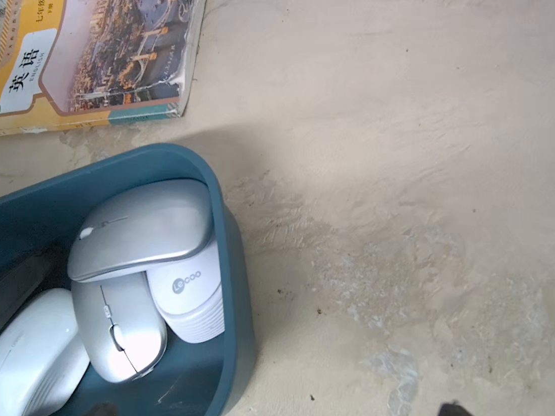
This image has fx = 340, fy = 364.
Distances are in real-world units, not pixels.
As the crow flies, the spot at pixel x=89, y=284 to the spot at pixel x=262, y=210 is 13 cm.
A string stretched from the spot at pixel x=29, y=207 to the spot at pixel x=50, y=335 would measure 9 cm.
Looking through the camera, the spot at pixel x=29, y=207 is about 24 cm away.
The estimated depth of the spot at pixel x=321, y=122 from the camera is 27 cm.
